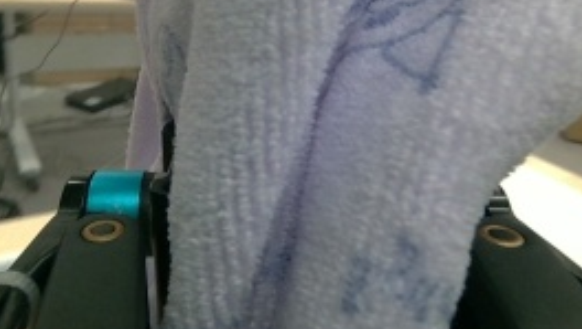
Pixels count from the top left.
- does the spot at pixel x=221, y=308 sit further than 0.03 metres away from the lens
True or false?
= true
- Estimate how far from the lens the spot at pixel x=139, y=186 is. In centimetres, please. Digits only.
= 8.5
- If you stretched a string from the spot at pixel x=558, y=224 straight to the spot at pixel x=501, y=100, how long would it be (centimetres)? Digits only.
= 56.9
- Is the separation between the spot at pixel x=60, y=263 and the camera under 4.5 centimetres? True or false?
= false
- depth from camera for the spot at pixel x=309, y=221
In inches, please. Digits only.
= 2.6
